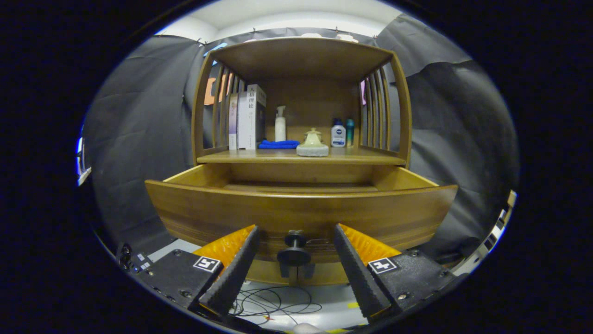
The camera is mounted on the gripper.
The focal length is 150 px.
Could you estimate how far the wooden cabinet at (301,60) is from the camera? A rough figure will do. 381 millimetres
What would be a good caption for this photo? A robot gripper faces a wooden cabinet with its drawer pulled open and a few items on the shelf above.
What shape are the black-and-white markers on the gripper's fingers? The markers are square.
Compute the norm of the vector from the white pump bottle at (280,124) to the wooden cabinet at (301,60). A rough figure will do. 311 millimetres
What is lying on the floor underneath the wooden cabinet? Dark cables
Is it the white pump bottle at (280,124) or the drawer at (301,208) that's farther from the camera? the white pump bottle
